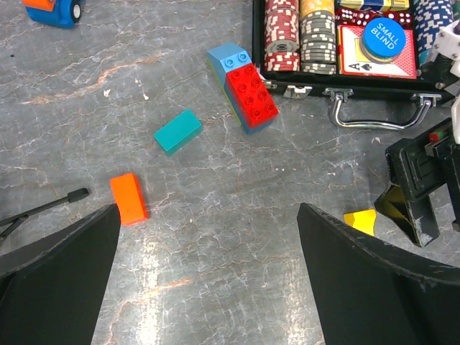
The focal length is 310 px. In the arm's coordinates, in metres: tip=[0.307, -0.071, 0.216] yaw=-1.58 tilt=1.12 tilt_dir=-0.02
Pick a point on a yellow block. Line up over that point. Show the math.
Yellow block: at (359, 219)
Going straight down, the gripper lands at: (204, 234)
Error right in the picture ≈ 0.167 m
Error up in the picture ≈ 0.015 m
Picture right, in the arm's axes = (cos(yaw), sin(yaw)) = (cos(-1.58), sin(-1.58)) = (-0.009, -1.000)
Picture up, in the arm's axes = (-sin(yaw), cos(yaw)) = (1.000, -0.009)
Move = error right × picture right + error up × picture up = 0.167 × (-0.009, -1.000) + 0.015 × (1.000, -0.009) = (0.013, -0.167) m
Goal = tip + move = (0.307, -0.071) + (0.013, -0.167) = (0.320, -0.238) m
Length of the move = √(0.013² + (-0.167)²) = 0.168 m
Lined up to begin with (within 0.02 m)? 0.168 ≥ 0.02, so no
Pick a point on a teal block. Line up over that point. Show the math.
Teal block: at (177, 133)
Going straight down, the gripper lands at: (204, 234)
Error right in the picture ≈ -0.031 m
Error up in the picture ≈ 0.108 m
Picture right, in the arm's axes = (cos(yaw), sin(yaw)) = (cos(-1.58), sin(-1.58)) = (-0.009, -1.000)
Picture up, in the arm's axes = (-sin(yaw), cos(yaw)) = (1.000, -0.009)
Move = error right × picture right + error up × picture up = -0.031 × (-0.009, -1.000) + 0.108 × (1.000, -0.009) = (0.108, 0.030) m
Goal = tip + move = (0.307, -0.071) + (0.108, 0.030) = (0.415, -0.041) m
Length of the move = √(0.108² + 0.030²) = 0.112 m
Lined up to begin with (within 0.02 m)? 0.112 ≥ 0.02, so no
